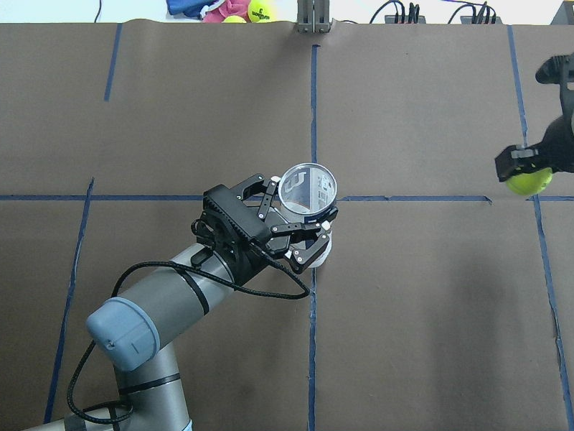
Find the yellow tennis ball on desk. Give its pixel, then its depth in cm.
(257, 11), 112.5 cm
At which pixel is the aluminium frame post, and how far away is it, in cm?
(313, 16), 99.1 cm
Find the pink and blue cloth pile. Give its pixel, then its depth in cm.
(205, 11), 115.6 cm
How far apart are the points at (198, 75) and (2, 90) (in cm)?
37.9
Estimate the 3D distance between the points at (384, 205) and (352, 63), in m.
0.317
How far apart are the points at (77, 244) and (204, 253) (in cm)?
40.9
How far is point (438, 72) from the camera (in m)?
0.995
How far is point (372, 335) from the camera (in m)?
0.813
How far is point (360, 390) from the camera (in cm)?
78.1
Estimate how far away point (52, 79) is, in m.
0.983
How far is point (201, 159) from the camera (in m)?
0.927
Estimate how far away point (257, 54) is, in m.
1.015
